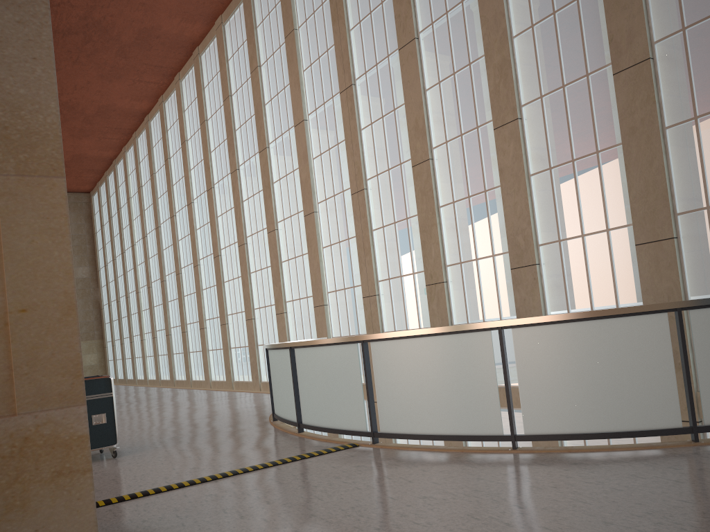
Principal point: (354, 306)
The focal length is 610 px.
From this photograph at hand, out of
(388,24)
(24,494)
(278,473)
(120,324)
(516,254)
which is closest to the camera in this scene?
(24,494)

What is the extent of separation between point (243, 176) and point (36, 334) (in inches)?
943

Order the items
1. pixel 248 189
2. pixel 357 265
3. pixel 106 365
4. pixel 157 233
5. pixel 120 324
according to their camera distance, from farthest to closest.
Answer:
pixel 106 365, pixel 120 324, pixel 157 233, pixel 248 189, pixel 357 265

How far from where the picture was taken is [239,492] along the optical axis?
7.65 metres

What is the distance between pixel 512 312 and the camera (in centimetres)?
1532

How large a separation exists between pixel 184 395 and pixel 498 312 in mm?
14658

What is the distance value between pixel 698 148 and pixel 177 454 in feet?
36.2

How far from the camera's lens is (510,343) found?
608 inches

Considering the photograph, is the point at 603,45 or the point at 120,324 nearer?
the point at 603,45

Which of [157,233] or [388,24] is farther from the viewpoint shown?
[157,233]

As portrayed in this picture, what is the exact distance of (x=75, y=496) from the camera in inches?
212

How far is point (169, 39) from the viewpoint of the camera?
100 feet

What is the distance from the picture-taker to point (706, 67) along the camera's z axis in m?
11.1

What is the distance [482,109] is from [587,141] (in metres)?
3.37

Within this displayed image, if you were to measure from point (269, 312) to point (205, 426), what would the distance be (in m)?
12.7

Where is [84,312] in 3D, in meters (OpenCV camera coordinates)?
(-24.55, 0.60, 55.77)

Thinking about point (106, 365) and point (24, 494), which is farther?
point (106, 365)

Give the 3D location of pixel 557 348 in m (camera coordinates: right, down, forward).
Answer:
(2.65, 0.55, 8.03)

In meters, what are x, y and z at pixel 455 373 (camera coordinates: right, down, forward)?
(1.43, 0.95, 8.75)

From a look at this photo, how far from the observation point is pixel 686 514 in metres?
5.17

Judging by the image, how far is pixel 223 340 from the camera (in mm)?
31396

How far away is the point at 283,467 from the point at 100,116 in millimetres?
37016

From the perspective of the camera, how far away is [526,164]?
1456cm
